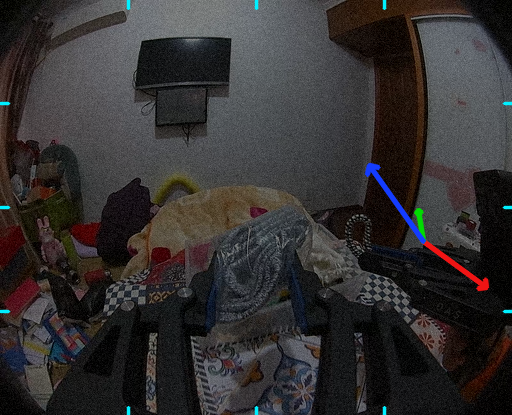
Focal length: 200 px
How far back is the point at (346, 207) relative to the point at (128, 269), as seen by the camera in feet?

5.9ft.

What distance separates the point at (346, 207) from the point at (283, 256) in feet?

8.1ft.

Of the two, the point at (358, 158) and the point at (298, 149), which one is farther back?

The point at (358, 158).

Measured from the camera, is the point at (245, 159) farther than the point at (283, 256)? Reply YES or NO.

YES.

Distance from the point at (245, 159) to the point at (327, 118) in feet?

3.1ft.

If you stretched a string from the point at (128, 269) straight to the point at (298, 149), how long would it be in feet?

5.5ft.

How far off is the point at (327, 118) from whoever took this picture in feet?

5.8ft.

